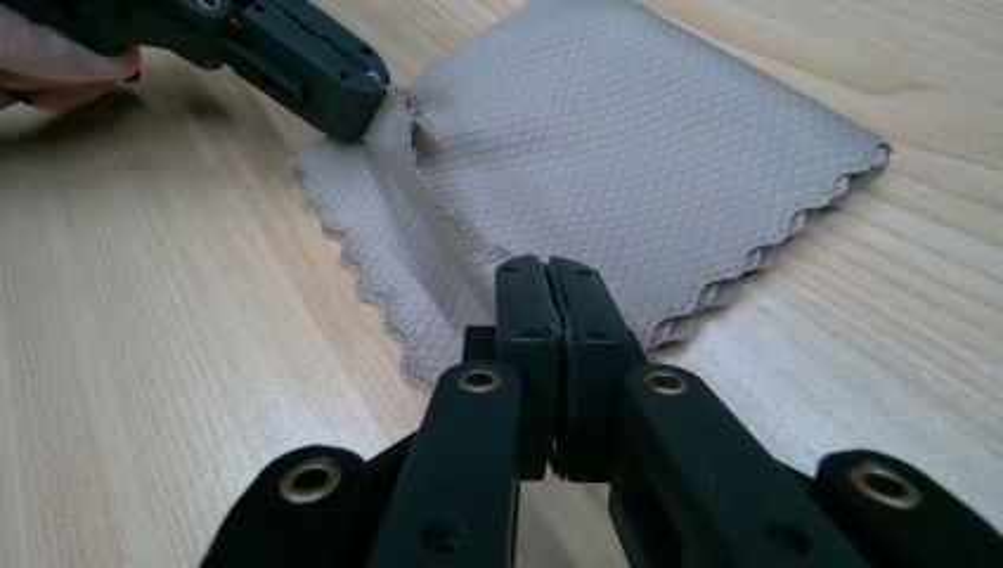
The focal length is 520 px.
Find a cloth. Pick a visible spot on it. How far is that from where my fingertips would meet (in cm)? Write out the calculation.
Where the fingertips would meet: pixel (541, 313), depth ≈ 11.2 cm
Cloth: pixel (590, 143), depth ≈ 14.3 cm
Forward = object depth − fingertip depth = 14.3 − 11.2 = 3.1 cm
Right of the fingertips ≈ 1.6 cm
Down from the fingertips ≈ -4.6 cm
Straight-line distance = √(forward² + right² + down²) = √(3.1² + 1.6² + (-4.6)²) = 5.8 cm
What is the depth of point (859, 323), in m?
0.113
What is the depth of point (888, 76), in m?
0.149
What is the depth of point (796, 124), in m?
0.124
